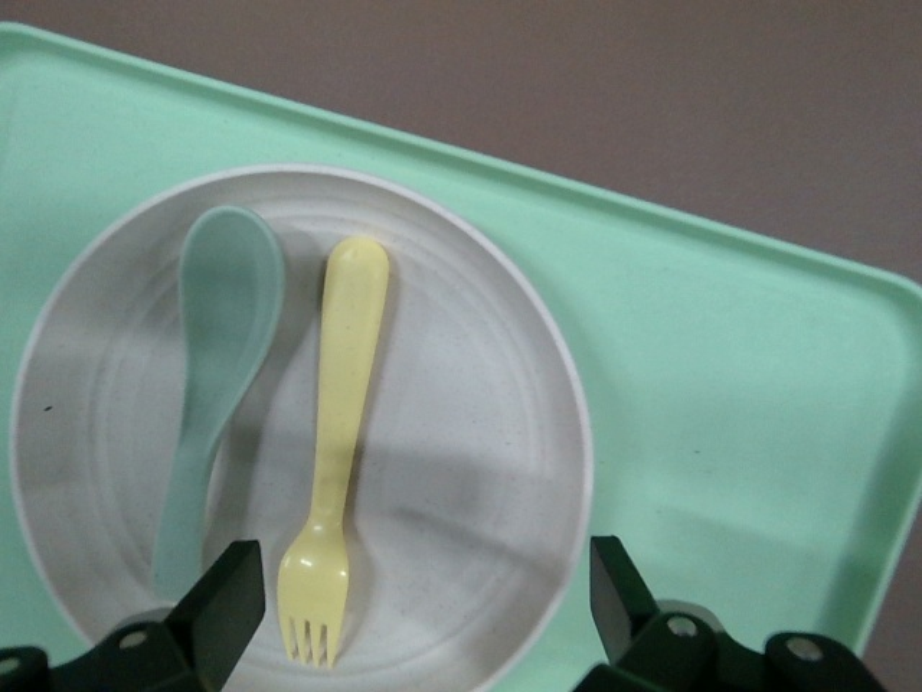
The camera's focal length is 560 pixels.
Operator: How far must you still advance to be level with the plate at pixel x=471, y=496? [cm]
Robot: roughly 4.2cm
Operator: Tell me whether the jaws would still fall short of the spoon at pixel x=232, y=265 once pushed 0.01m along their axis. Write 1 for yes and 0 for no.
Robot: 1
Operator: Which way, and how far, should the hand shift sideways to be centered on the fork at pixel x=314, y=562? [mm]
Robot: 43mm left
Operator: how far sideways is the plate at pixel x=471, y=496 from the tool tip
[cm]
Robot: 1.4cm right
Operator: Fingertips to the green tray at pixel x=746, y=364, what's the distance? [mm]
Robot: roughly 127mm
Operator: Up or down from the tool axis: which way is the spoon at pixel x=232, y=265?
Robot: up
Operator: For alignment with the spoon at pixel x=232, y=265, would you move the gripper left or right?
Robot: left
